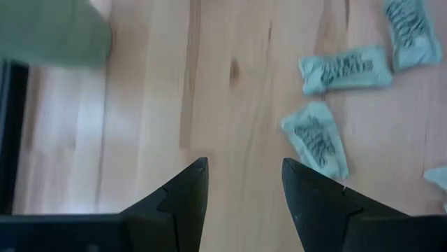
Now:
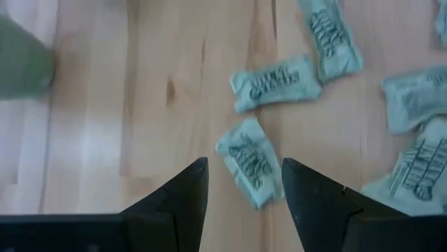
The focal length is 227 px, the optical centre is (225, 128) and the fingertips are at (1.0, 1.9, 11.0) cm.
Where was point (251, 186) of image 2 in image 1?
[316, 164]
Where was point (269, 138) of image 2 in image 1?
[336, 122]
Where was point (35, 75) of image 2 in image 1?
[95, 48]
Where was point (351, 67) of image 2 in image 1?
[428, 59]
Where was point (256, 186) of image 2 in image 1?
[321, 164]
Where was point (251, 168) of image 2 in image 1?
[316, 148]
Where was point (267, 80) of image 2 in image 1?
[339, 67]
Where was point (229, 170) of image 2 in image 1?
[295, 148]
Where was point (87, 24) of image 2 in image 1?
out of view
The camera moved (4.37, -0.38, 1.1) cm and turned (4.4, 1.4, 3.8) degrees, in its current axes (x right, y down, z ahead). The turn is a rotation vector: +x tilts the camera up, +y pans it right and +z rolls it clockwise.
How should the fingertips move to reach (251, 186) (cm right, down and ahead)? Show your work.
Match in image 1: (316, 164)
Lens distortion: small
With the camera's turn undone = (316, 164) rotated by (-4.4, -1.4, -3.8) degrees = (314, 176)
Parallax in x = 314 - 251 = 63 px
Pixels from centre = 314 - 225 = 89 px
Depth = (focal length * move right - pixels from centre * move ahead) / parallax = (227 * 4.37 - 89 * 1.1) / 63 = (991.99 - 97.9) / 63 = 894.09 / 63 = 14.2 cm
Right of the camera = (x - centre x) * depth / focal length = (251 - 225) * 14.2 / 227 = 1.6 cm
Down from the camera = (y - centre y) * depth / focal length = (186 - 128) * 14.2 / 227 = 3.6 cm
Offset = (right, down, depth) - fingertips = (1.6, 3.6, 14.2) - (1.0, 1.9, 11.0) = (0.6, 1.7, 3.2) cm
Would closing now pinch that exact spot? no
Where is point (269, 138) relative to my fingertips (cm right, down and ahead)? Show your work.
Match in image 1: (336, 122)
Lens distortion: small
With the camera's turn undone = (336, 122) rotated by (-4.4, -1.4, -3.8) degrees = (329, 132)
Parallax in x = 329 - 269 = 60 px
Pixels from centre = 329 - 225 = 104 px
Depth = (focal length * move right - pixels from centre * move ahead) / parallax = (227 * 4.37 - 104 * 1.1) / 60 = (991.99 - 114.4) / 60 = 877.59 / 60 = 14.6 cm
Right of the camera = (x - centre x) * depth / focal length = (269 - 225) * 14.6 / 227 = 2.8 cm
Down from the camera = (y - centre y) * depth / focal length = (138 - 128) * 14.6 / 227 = 0.6 cm
Offset = (right, down, depth) - fingertips = (2.8, 0.6, 14.6) - (1.0, 1.9, 11.0) = (1.8, -1.3, 3.6) cm
Would closing now pinch that exact spot? no
